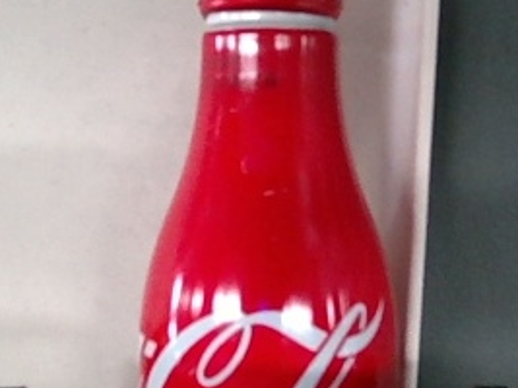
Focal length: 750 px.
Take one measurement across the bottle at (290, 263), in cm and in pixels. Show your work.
Real span: about 4.7 cm
Edge pixels: (152, 263), (387, 263)
Apparent span = 387 - 152 = 235 px
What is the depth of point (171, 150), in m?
0.184
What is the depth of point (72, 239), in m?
0.185
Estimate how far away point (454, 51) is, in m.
0.182
